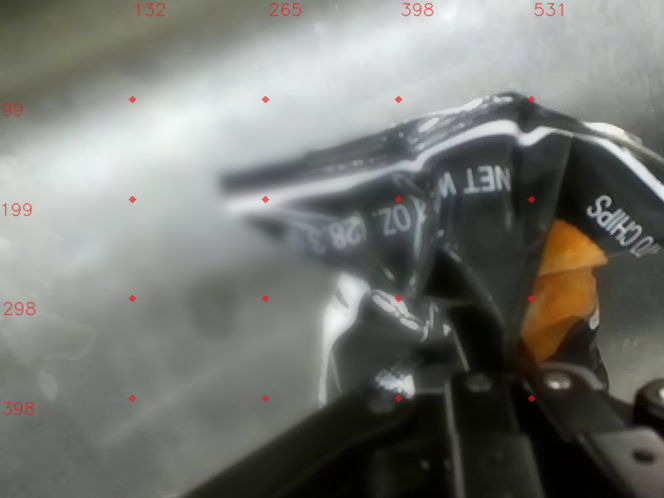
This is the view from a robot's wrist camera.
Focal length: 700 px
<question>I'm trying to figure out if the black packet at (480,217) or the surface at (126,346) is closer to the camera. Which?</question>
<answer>the black packet at (480,217)</answer>
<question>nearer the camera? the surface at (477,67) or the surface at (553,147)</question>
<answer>the surface at (553,147)</answer>
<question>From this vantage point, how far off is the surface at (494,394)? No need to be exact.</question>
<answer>116 mm</answer>
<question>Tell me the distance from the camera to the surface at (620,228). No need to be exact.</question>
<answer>140 mm</answer>
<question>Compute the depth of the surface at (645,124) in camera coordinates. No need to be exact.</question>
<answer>216 mm</answer>
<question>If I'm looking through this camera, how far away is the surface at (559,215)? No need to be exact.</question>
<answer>140 mm</answer>
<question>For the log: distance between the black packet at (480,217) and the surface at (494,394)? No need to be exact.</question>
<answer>36 mm</answer>
